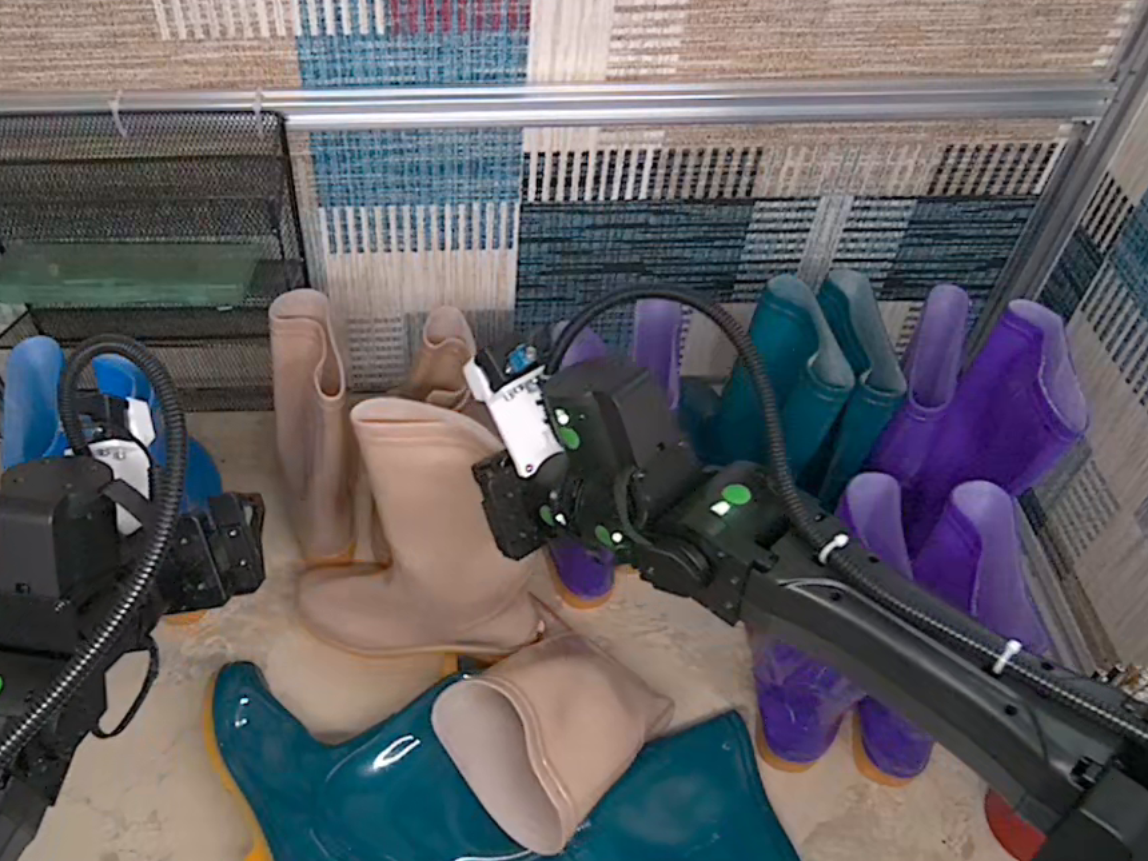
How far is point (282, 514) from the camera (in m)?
1.101
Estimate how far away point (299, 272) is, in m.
1.090
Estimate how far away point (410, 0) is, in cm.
89.9
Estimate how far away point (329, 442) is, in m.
0.909
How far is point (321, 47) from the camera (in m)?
0.930
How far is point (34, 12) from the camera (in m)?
0.897
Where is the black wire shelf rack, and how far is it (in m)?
(183, 240), 1.112 m
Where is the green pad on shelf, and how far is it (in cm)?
(18, 274), 99.7 cm
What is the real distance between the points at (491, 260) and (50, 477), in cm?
69.7
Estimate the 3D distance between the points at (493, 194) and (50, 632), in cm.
71.6
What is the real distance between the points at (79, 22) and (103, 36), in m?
0.023
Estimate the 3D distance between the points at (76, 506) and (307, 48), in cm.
59.0
